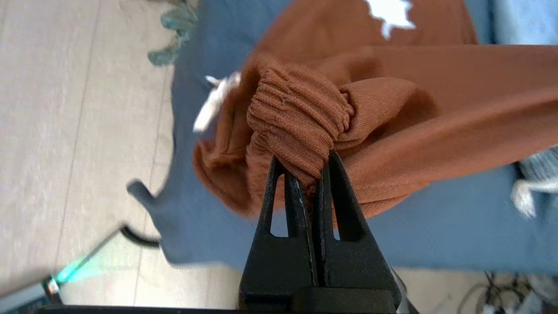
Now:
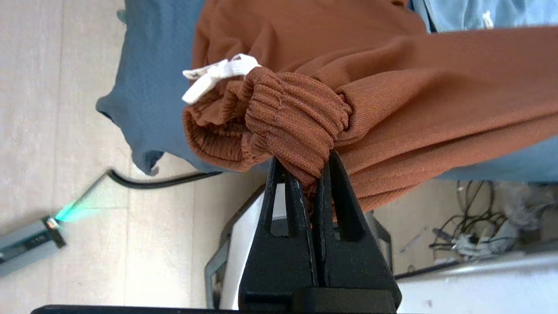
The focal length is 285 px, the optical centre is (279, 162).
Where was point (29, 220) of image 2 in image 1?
[27, 280]
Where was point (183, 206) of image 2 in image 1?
[199, 270]
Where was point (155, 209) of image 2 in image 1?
[168, 270]
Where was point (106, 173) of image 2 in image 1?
[119, 228]
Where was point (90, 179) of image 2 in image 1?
[100, 235]
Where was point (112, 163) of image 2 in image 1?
[126, 217]
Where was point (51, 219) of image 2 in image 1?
[52, 280]
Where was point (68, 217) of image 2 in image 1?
[71, 278]
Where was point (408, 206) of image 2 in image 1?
[433, 272]
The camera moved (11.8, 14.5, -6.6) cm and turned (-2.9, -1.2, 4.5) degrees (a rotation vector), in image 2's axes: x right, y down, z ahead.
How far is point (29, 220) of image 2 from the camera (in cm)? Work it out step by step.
Same point in image 1: (27, 280)
Lens distortion: small
With the camera's turn undone = (27, 280) rotated by (2.9, 1.2, -4.5) degrees = (51, 280)
Parallax in y = 280 - 220 = 60 px
Pixels from centre = 280 - 162 = 118 px
Depth = (focal length * move down - pixels from centre * move ahead) / parallax = (285 * 14.5 - 118 * (-6.6)) / 60 = (4132.5 - (-778.8)) / 60 = 4911.3 / 60 = 81.9 cm
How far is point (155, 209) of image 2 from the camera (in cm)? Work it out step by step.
Same point in image 1: (168, 270)
Lens distortion: small
With the camera's turn undone = (168, 270) rotated by (2.9, 1.2, -4.5) degrees = (185, 261)
Parallax in y = 261 - 209 = 52 px
Pixels from centre = 261 - 162 = 99 px
Depth = (focal length * move down - pixels from centre * move ahead) / parallax = (285 * 14.5 - 99 * (-6.6)) / 52 = (4132.5 - (-653.4)) / 52 = 4785.9 / 52 = 92.0 cm
